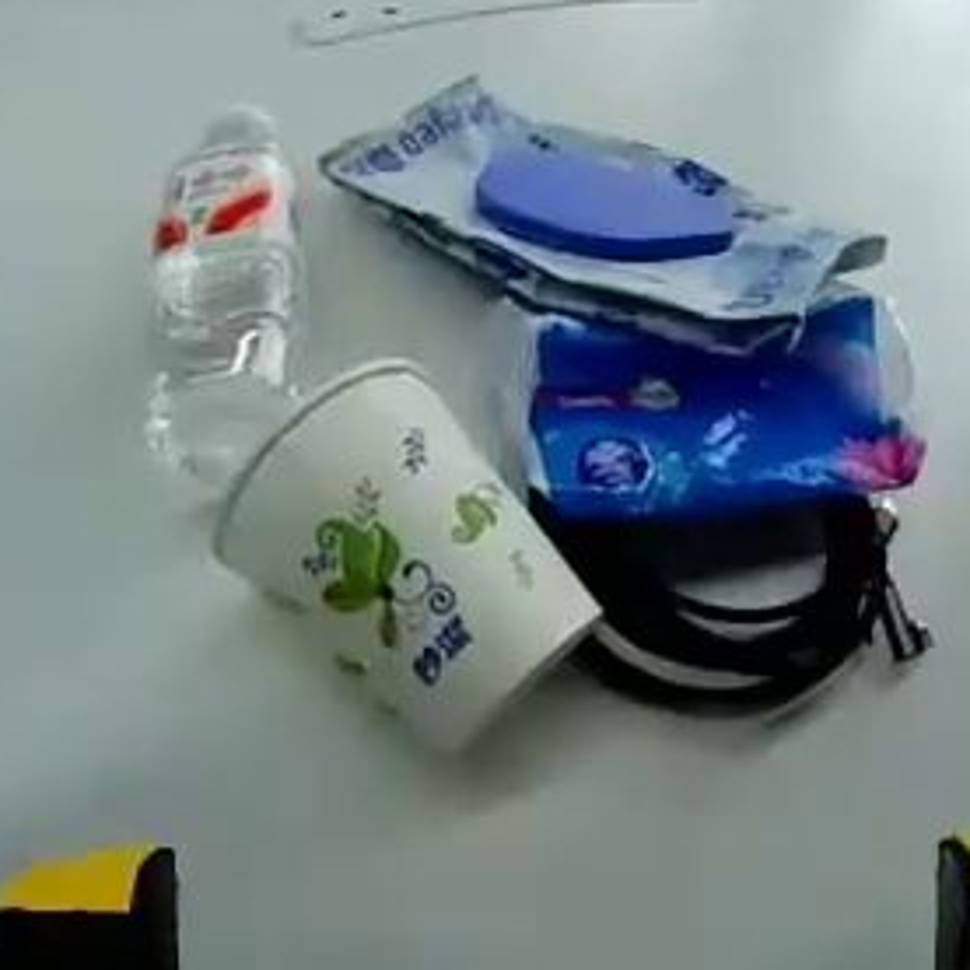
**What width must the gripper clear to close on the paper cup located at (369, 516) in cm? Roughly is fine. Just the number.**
6

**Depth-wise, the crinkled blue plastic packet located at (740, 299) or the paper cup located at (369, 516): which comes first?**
paper cup

